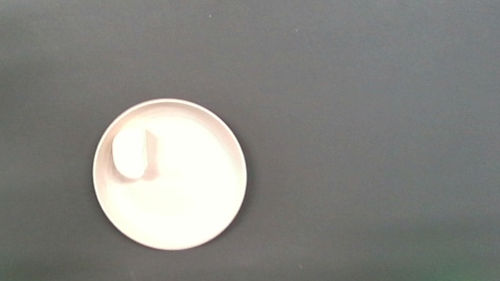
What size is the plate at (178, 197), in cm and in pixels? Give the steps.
Real span: about 19.7 cm
Edge pixels: (92, 174), (246, 174)
Apparent span = 246 - 92 = 154 px
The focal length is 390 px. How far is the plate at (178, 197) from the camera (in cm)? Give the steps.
Depth = focal length * real span / apparent span = 390 * 19.7 / 154 = 49.9 cm
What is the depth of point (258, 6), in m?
0.467
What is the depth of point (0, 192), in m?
0.526
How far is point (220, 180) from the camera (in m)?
0.504
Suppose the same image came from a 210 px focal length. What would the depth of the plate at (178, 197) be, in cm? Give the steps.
Depth = focal length * real span / apparent span = 210 * 19.7 / 154 = 26.9 cm
